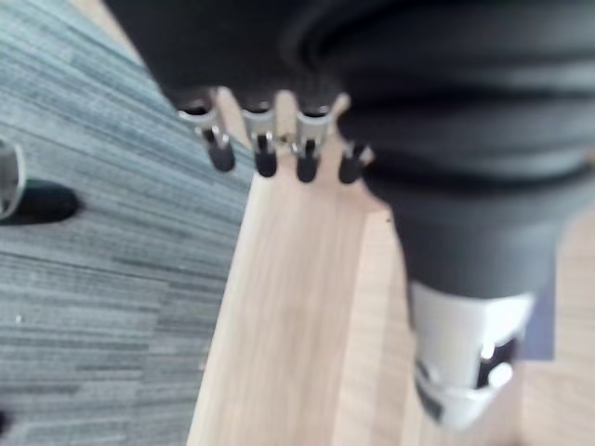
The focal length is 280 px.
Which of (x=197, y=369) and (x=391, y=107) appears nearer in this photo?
(x=391, y=107)

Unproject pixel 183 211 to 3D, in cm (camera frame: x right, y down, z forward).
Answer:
(-23.9, -3.4, 55.7)

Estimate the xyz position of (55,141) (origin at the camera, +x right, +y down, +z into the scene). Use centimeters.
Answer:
(-38.9, -13.5, 44.0)

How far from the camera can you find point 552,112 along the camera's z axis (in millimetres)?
35

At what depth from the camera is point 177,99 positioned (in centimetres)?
9.3

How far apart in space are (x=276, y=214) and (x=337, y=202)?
7.45 inches

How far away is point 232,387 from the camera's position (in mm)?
552

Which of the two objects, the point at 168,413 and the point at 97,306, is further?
the point at 168,413

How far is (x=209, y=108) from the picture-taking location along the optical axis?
4.21 inches

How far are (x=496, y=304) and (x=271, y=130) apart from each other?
12.7 centimetres

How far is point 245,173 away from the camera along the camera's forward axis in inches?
25.36

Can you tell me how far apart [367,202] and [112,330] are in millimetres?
594

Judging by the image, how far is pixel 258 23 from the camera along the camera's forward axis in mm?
46

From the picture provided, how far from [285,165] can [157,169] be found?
25.1 centimetres

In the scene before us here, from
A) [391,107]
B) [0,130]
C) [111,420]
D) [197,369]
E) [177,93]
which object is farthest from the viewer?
[197,369]

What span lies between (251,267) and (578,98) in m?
0.57

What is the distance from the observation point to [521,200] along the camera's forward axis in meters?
0.04

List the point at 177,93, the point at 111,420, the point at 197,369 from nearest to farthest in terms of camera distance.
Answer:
the point at 177,93
the point at 111,420
the point at 197,369

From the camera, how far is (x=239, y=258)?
0.60 metres

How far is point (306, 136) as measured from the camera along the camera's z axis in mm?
121

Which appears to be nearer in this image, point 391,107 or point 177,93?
point 391,107

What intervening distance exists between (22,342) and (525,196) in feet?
1.98

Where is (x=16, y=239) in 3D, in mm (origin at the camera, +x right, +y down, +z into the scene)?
(-421, 16, 408)
